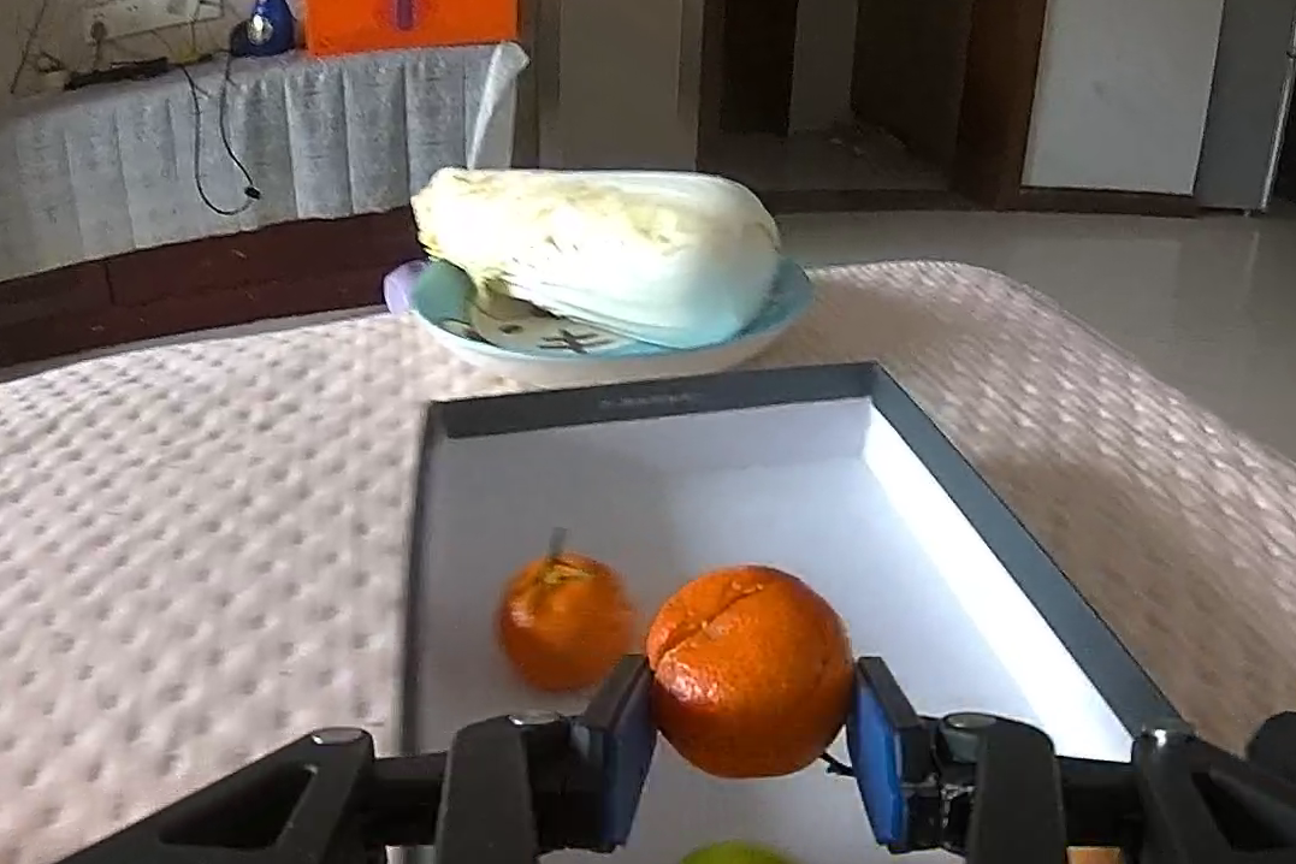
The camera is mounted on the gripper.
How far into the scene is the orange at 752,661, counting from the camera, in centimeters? 14.1
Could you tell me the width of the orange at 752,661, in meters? 0.032
